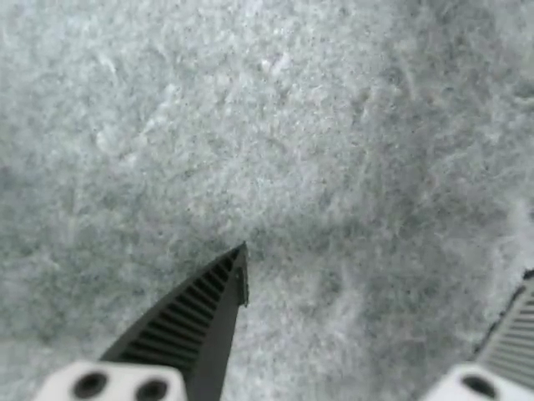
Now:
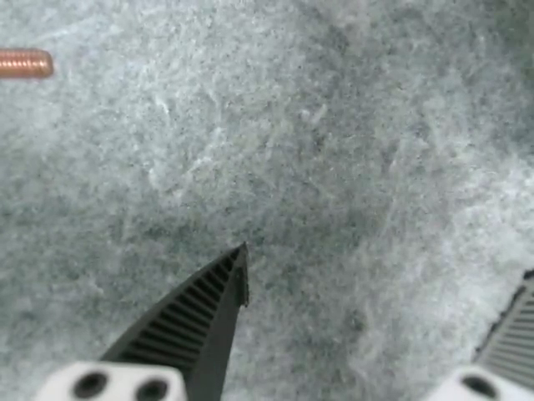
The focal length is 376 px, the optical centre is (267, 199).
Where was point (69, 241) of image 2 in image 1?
[19, 216]
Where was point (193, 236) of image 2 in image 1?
[151, 203]
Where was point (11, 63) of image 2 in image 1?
out of view
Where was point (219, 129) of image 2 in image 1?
[172, 86]
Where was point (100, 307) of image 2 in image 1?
[58, 282]
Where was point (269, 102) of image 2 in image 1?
[226, 54]
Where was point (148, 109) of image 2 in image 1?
[94, 70]
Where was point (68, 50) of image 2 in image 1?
[1, 10]
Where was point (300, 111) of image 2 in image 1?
[260, 62]
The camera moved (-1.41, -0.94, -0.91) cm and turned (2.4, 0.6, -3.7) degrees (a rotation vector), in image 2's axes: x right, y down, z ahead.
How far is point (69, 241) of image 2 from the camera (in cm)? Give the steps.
Same point in image 1: (19, 216)
Lens distortion: small
Corrected for the turn = (19, 216) rotated by (-2.4, -0.6, 3.7) degrees = (12, 216)
Disparity in x = 12 − 69 = -57 px
Pixels from centre = 12 − 267 = -255 px
Depth = (focal length × move right − pixels from centre × move ahead) ÷ disparity = (376 × (-1.41) − (-255) × (-0.91)) ÷ (-57) = (-530.16 − 232.05) ÷ (-57) = -762.21 ÷ (-57) = 13.4 cm
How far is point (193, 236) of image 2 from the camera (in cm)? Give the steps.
Same point in image 1: (151, 203)
Lens distortion: small
Corrected for the turn = (151, 203) rotated by (-2.4, -0.6, 3.7) degrees = (146, 211)
Disparity in x = 146 − 193 = -47 px
Pixels from centre = 146 − 267 = -121 px
Depth = (focal length × move right − pixels from centre × move ahead) ÷ disparity = (376 × (-1.41) − (-121) × (-0.91)) ÷ (-47) = (-530.16 − 110.11) ÷ (-47) = -640.27 ÷ (-47) = 13.6 cm
